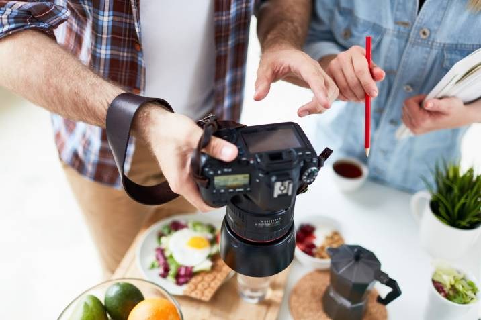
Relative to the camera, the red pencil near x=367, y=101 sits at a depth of 905 mm.
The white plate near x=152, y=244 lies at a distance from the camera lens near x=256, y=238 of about 348 mm.
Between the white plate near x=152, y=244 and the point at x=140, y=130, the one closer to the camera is the point at x=140, y=130.
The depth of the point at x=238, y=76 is 1189 mm.
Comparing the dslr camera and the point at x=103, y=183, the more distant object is the point at x=103, y=183.
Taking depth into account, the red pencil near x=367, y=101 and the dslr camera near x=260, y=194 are 257 mm apart.
